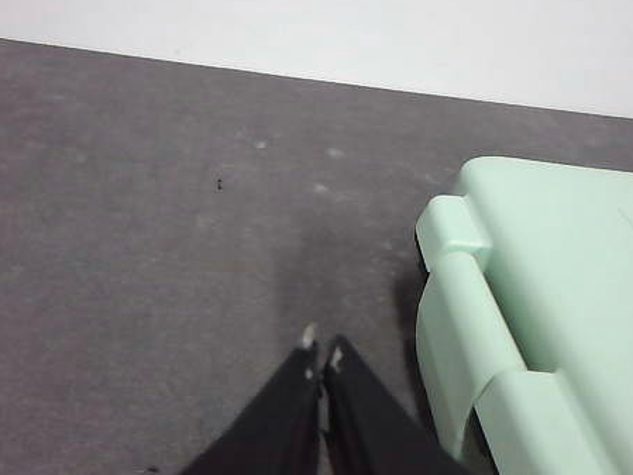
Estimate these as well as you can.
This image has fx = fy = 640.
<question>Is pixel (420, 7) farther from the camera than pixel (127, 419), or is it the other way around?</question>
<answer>pixel (420, 7)</answer>
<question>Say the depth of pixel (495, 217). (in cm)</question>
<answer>29.6 centimetres</answer>
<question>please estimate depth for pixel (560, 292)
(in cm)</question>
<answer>24.4 centimetres</answer>
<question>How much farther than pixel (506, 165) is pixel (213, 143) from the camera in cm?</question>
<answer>17.5 centimetres</answer>
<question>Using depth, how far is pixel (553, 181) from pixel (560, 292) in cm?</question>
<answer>10.7 centimetres</answer>
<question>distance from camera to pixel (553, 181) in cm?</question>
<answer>33.4 centimetres</answer>
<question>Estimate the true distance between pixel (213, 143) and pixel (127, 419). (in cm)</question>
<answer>29.0 centimetres</answer>
